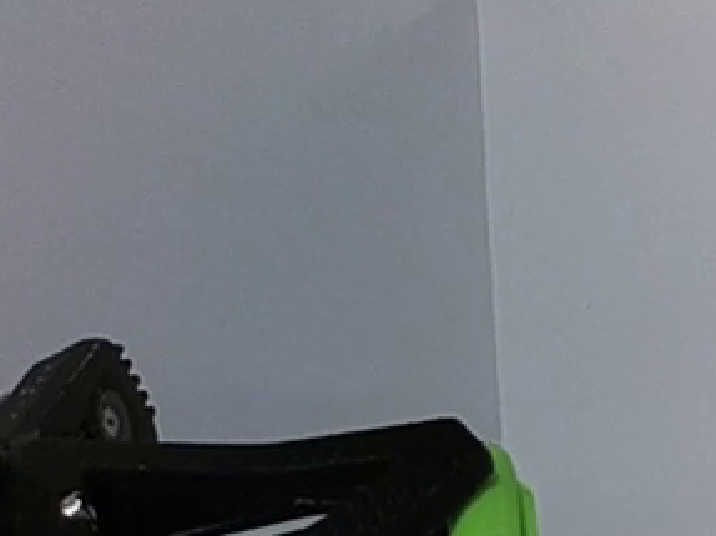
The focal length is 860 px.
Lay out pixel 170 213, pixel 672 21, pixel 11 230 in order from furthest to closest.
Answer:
pixel 672 21 → pixel 170 213 → pixel 11 230

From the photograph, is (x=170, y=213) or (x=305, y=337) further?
(x=305, y=337)

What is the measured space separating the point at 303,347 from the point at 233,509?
0.48 metres

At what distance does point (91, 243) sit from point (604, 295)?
0.43 m

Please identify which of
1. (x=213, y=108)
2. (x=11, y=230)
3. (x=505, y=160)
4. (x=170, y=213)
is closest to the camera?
(x=11, y=230)

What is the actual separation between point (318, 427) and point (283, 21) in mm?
313

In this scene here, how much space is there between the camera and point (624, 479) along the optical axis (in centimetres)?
67.4

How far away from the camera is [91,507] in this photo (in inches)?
5.06

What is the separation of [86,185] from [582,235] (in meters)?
0.43

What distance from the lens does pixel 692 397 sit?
0.64 metres

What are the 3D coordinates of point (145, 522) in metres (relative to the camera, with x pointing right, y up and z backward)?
(-0.036, -0.041, -0.137)

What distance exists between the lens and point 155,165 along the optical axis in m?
0.56

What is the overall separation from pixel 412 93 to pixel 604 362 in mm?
291

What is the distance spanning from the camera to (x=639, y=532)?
654mm

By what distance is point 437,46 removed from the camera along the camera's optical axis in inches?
31.41

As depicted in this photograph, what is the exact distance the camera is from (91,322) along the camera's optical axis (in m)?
0.50

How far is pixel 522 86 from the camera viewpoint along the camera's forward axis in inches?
31.82

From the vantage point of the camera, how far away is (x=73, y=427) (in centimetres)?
18.8

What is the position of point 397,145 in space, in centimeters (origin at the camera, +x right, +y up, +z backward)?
(3.3, 10.5, -73.2)

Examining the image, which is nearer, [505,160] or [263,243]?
[263,243]

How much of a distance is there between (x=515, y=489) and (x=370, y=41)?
639mm

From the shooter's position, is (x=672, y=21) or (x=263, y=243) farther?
(x=672, y=21)

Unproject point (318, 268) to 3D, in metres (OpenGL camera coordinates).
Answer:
(-0.030, 0.000, -0.644)
